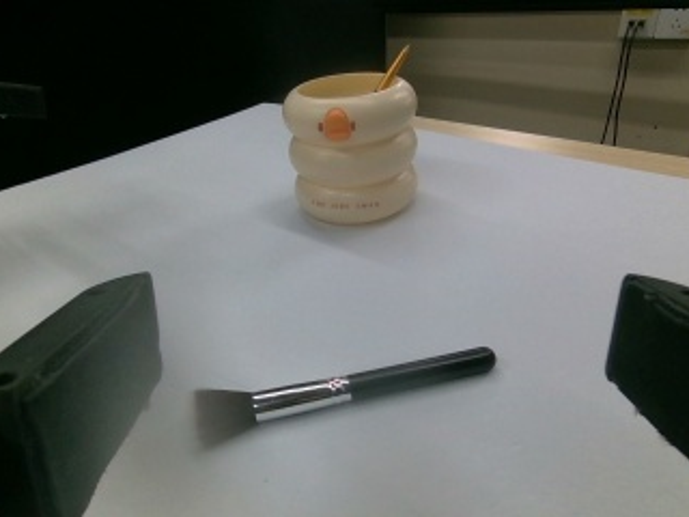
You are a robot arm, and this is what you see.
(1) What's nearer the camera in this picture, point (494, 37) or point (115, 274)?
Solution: point (115, 274)
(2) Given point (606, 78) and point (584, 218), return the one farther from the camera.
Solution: point (606, 78)
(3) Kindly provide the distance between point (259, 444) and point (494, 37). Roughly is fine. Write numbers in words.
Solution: one hundred fifty-eight centimetres
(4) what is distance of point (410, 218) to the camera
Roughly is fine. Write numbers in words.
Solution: thirty-seven centimetres
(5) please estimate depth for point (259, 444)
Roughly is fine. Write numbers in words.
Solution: twenty-one centimetres
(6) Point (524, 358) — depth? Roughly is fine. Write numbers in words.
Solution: twenty-four centimetres
